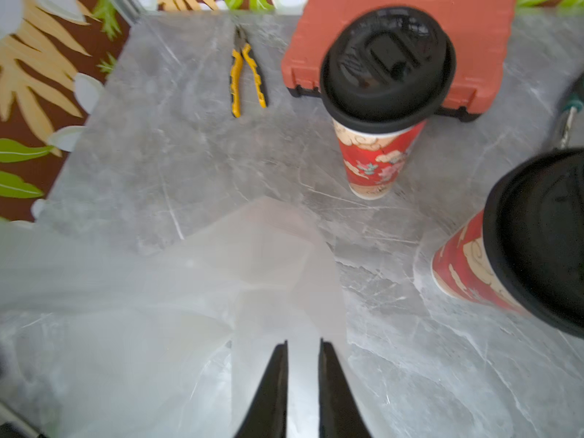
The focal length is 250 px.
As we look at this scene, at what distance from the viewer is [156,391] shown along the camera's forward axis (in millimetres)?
324

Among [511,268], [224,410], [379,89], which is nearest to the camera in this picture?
[511,268]

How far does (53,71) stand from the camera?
0.488m

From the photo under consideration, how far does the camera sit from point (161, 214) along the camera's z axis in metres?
0.395

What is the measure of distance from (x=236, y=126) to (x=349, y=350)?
13.57 inches

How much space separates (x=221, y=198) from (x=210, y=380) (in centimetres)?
22.9

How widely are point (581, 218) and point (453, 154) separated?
22.6 centimetres

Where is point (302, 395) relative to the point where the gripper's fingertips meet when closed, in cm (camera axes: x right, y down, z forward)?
(1.0, 13.7, 18.5)

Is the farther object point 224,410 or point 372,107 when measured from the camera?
point 224,410

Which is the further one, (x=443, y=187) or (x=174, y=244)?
(x=174, y=244)

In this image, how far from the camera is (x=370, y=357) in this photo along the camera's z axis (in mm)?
273

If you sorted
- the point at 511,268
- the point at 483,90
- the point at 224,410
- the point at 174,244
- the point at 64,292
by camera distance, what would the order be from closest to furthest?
the point at 511,268
the point at 483,90
the point at 224,410
the point at 174,244
the point at 64,292

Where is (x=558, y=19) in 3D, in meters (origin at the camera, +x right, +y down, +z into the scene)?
(0.355, -0.247, 0.319)

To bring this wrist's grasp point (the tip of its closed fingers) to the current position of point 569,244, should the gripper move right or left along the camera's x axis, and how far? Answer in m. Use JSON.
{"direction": "right", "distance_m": 0.122}

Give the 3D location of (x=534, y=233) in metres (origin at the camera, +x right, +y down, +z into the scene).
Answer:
(0.115, 0.006, 0.115)

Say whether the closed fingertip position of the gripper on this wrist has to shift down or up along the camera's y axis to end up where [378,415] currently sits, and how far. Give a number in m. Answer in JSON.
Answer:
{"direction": "down", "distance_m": 0.142}

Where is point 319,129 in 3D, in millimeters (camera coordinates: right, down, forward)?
(41, -125, 365)

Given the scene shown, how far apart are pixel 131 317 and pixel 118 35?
0.599 m

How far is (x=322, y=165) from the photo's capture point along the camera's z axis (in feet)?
1.143

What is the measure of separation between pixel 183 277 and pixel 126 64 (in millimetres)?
458

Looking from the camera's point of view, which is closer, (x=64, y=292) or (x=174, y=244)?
(x=174, y=244)

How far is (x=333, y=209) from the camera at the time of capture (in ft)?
1.076

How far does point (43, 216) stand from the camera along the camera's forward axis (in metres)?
0.462

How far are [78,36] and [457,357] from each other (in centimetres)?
82.2

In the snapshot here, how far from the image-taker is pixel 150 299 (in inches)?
14.22

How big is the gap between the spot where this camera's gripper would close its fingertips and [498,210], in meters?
0.124

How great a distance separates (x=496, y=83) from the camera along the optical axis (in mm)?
261
